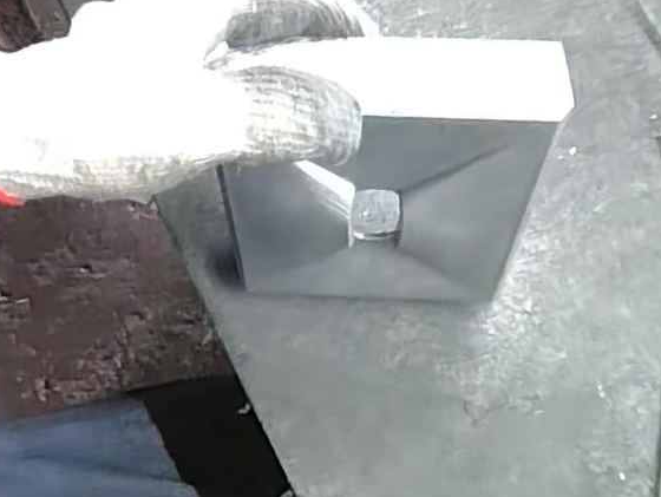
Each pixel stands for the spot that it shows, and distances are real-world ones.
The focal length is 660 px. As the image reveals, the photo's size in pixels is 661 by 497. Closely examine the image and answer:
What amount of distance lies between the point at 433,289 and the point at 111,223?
92.4 cm

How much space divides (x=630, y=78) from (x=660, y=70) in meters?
0.020

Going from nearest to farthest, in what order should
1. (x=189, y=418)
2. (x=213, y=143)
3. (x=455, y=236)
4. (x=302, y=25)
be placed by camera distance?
1. (x=213, y=143)
2. (x=302, y=25)
3. (x=455, y=236)
4. (x=189, y=418)

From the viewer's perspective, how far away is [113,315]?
1.098 metres

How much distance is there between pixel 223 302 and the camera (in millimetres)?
345

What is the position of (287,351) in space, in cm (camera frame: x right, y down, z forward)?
(-2.2, 5.3, 34.0)

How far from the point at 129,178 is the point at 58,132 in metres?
0.029

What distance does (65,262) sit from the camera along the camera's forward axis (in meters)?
1.126

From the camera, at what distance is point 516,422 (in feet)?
1.067

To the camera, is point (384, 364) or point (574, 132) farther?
point (574, 132)

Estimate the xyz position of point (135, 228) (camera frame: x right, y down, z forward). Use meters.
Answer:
(-0.335, -0.034, 1.136)

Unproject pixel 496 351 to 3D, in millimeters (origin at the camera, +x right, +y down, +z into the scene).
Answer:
(84, 52, 336)

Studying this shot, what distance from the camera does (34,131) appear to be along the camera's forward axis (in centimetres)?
23.0

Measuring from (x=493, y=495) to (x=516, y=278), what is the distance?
10.9cm

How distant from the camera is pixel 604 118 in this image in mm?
374

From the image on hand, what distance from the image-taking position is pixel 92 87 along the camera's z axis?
0.231 meters

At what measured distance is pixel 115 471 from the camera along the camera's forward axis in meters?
0.415

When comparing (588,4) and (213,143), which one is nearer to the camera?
(213,143)

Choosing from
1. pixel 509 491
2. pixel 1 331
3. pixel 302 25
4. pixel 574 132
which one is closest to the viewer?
pixel 302 25

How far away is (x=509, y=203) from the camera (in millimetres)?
264

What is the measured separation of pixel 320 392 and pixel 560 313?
5.09 inches

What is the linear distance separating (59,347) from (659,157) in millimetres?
971

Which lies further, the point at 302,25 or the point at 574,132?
the point at 574,132
